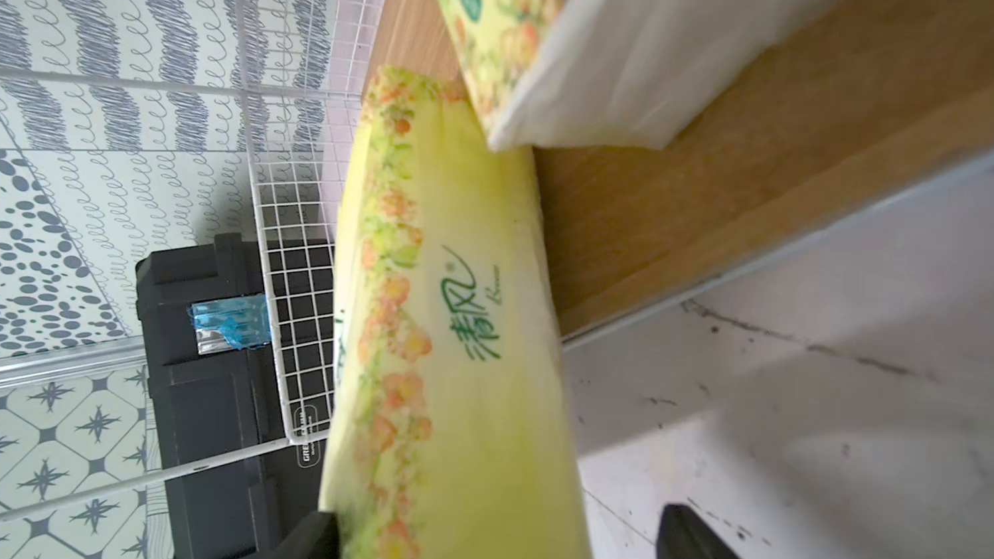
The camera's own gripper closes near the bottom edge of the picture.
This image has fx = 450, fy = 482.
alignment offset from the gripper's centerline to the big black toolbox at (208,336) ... 27.4 centimeters to the left and 14.7 centimeters down
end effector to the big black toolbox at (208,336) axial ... 29.0 centimeters
